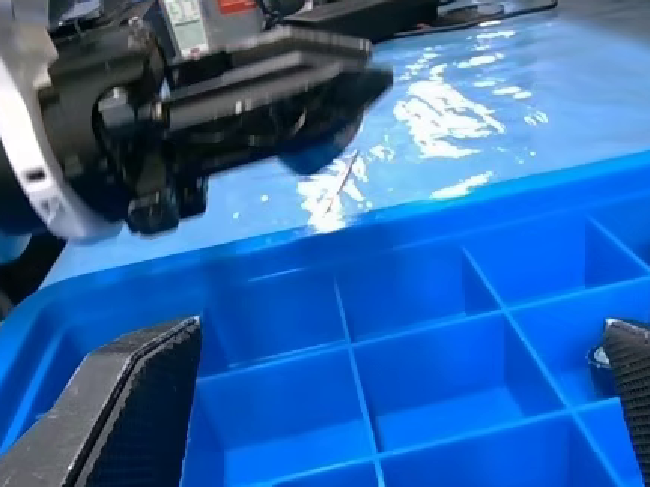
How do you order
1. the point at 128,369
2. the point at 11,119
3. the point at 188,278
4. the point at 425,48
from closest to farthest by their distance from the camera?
the point at 128,369 < the point at 11,119 < the point at 188,278 < the point at 425,48

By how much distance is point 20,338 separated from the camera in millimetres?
208

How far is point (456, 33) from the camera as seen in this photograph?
0.810 metres

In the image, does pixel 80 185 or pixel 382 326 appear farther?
pixel 382 326

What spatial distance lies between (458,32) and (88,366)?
0.817m

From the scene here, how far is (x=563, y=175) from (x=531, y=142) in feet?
0.689

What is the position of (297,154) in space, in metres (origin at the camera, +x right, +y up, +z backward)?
(-0.009, 0.029, -0.199)

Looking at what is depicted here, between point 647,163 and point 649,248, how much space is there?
0.115ft

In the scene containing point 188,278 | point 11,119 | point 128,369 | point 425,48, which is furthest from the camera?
point 425,48

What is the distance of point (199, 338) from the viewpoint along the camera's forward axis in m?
0.103

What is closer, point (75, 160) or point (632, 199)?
point (75, 160)

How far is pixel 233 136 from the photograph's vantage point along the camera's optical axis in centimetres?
18.5

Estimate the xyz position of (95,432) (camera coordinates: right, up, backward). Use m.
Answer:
(-0.026, -0.022, -0.066)

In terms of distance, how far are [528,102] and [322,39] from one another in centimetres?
35.5

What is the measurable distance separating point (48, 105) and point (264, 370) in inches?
4.17

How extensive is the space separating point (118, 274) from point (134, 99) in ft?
0.252

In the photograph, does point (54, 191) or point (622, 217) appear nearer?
point (54, 191)

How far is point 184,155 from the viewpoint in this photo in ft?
0.622

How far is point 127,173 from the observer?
0.187 m

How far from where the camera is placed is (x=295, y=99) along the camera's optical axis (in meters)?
0.189

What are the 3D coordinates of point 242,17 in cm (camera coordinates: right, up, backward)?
(-10.1, 27.8, -74.4)

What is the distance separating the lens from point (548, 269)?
239 mm

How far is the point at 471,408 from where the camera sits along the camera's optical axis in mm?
206
